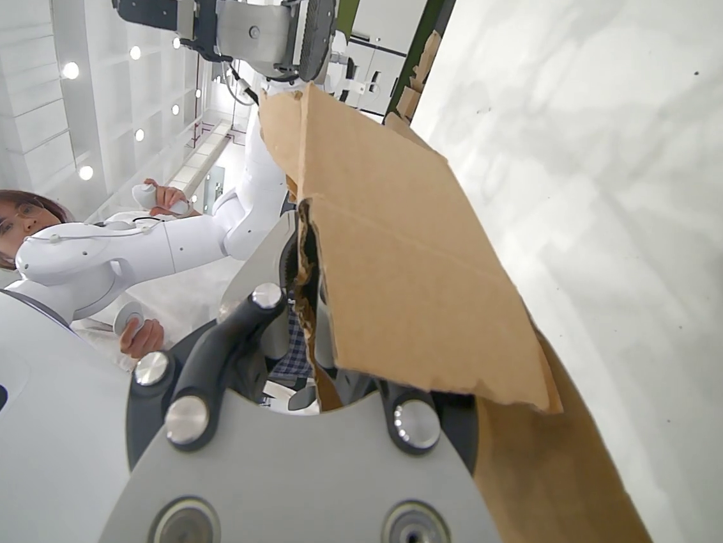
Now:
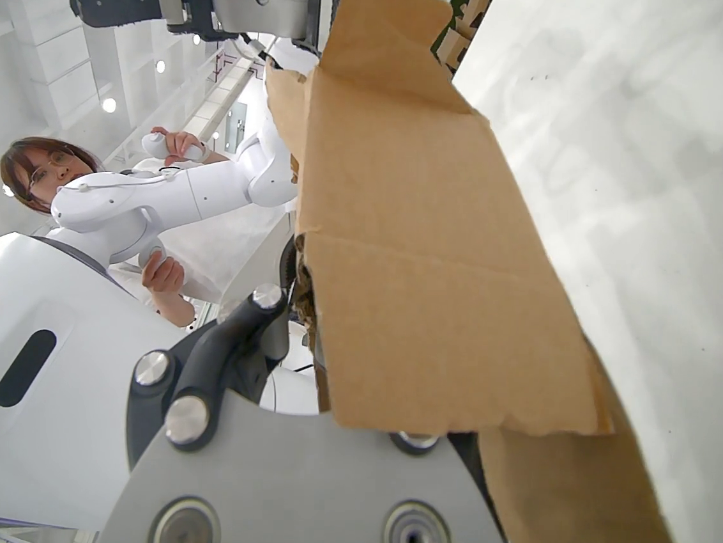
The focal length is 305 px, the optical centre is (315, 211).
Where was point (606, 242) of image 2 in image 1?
[564, 242]
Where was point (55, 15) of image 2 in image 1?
[36, 88]
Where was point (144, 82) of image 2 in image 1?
[123, 150]
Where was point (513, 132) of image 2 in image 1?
[468, 160]
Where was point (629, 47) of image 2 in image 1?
[553, 72]
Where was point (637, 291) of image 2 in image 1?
[601, 283]
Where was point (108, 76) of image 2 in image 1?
[87, 145]
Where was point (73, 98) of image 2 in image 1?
[49, 167]
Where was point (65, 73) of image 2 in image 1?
[42, 143]
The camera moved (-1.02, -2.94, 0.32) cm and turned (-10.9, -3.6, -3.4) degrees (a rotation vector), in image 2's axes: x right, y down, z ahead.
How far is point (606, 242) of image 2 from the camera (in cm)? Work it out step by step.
Same point in image 1: (564, 242)
Lens distortion: too large to triangulate
Depth ~ 21.6 cm
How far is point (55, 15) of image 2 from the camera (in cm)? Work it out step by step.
Same point in image 1: (36, 88)
Lens distortion: too large to triangulate
Depth ~ 348.3 cm
